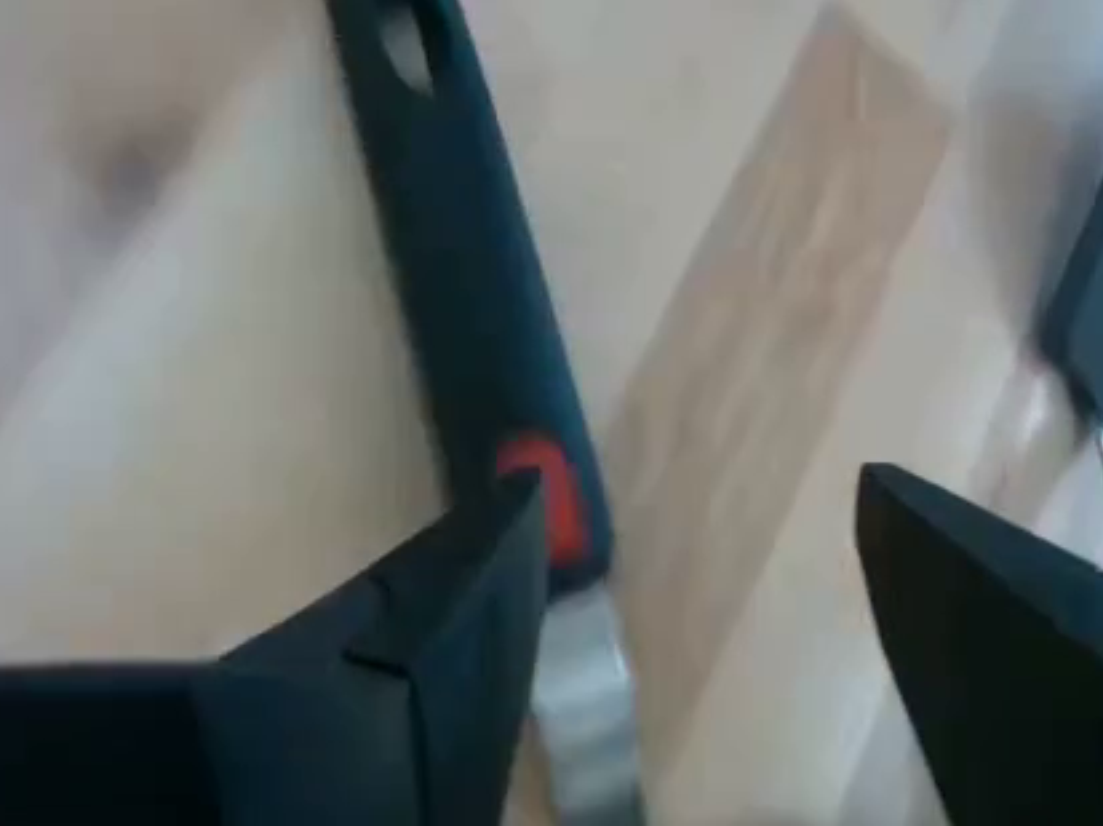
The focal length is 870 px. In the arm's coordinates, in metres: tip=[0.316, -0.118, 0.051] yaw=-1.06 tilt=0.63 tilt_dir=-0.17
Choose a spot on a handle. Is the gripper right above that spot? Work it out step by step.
Handle: pixel (450, 209)
Spot straight below the gripper: (598, 495)
Error right in the picture ≈ -0.024 m
Error up in the picture ≈ 0.048 m
Picture right, in the arm's axes = (cos(yaw), sin(yaw)) = (cos(-1.06), sin(-1.06)) = (0.489, -0.872)
Picture up, in the arm's axes = (-sin(yaw), cos(yaw)) = (0.872, 0.489)
Move = error right · picture right + error up · picture up = -0.024 · (0.489, -0.872) + 0.048 · (0.872, 0.489) = (0.030, 0.044) m
New position = tip + move = (0.316, -0.118) + (0.030, 0.044) = (0.346, -0.074) m
Length of the move = √(0.030² + 0.044²) = 0.053 m
Lined up (within 0.02 m)? 0.053 ≥ 0.02, so no
